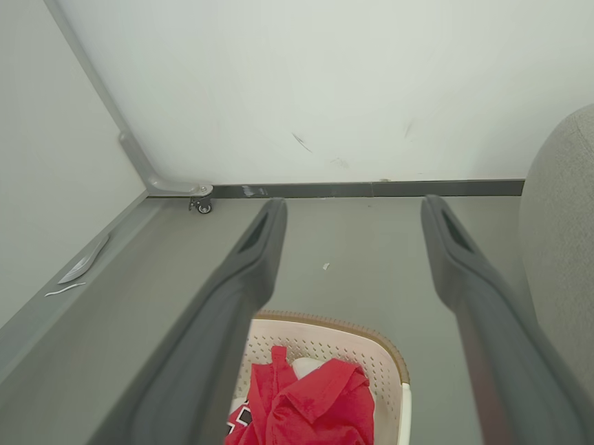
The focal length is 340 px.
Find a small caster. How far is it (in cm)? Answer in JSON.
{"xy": [205, 203], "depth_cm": 92.6}
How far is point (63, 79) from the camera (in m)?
0.728
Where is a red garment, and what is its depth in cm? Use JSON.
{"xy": [315, 409], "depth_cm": 39.5}
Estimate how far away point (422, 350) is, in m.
0.537
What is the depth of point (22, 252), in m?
0.650
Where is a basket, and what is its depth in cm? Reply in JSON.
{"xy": [315, 337], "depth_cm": 45.9}
